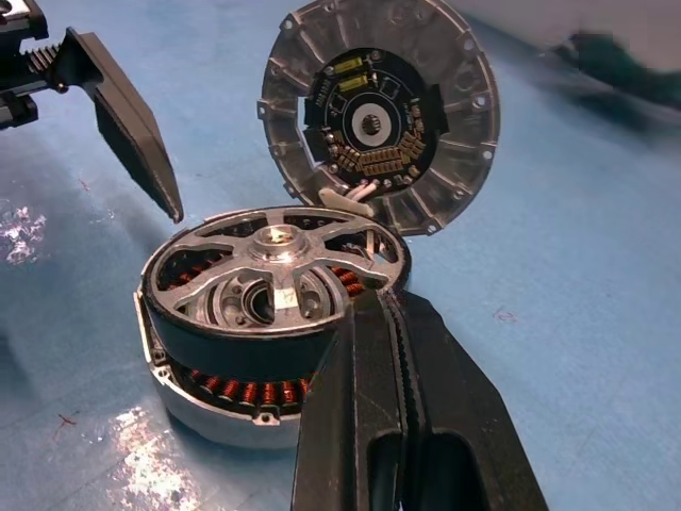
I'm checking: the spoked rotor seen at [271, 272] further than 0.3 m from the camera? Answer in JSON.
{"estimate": false}
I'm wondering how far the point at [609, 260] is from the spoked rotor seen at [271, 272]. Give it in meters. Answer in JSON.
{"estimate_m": 0.244}
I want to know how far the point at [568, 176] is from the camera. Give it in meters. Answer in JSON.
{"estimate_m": 0.339}
